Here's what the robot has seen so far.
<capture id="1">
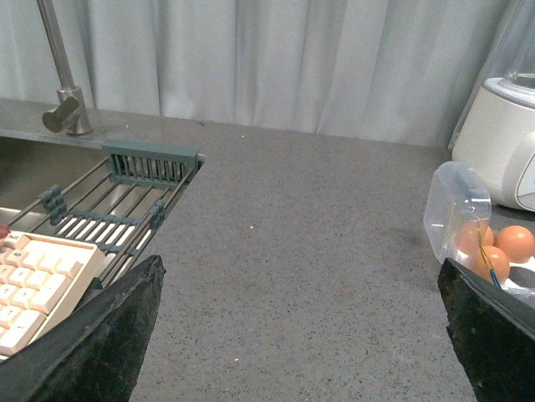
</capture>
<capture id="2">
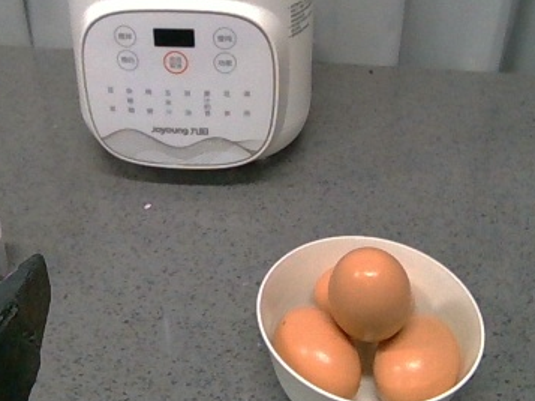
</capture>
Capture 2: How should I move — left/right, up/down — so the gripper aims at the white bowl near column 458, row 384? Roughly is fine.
The gripper is lined up with the white bowl near column 458, row 384 once it moves 10 cm right and 18 cm down.
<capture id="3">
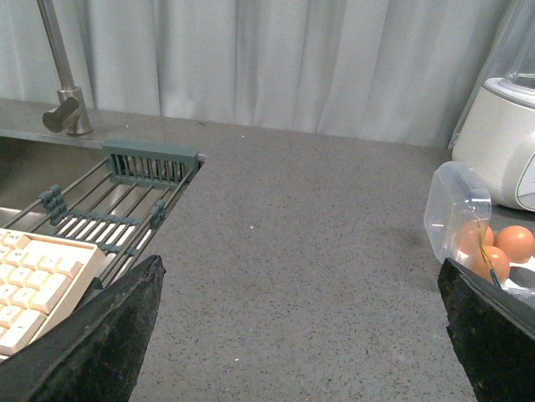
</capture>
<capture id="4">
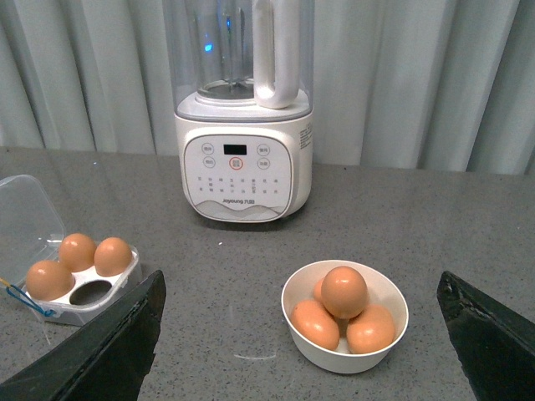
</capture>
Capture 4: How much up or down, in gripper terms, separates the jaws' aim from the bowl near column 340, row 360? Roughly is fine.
In end-effector coordinates, the vertical delta from the gripper's pointing axis to the bowl near column 340, row 360 is 19 cm down.
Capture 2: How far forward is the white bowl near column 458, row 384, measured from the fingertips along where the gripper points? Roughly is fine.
Ignoring sideways offset, the white bowl near column 458, row 384 is ahead of the fingertips along the gripper's pointing direction by 11 cm.
